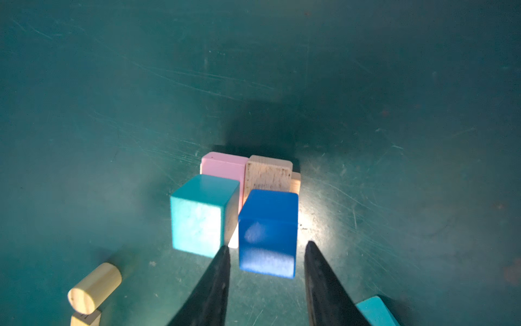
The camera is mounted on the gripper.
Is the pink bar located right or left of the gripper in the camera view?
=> left
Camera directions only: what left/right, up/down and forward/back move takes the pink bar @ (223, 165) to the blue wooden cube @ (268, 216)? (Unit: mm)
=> right 28 / down 21 / back 28
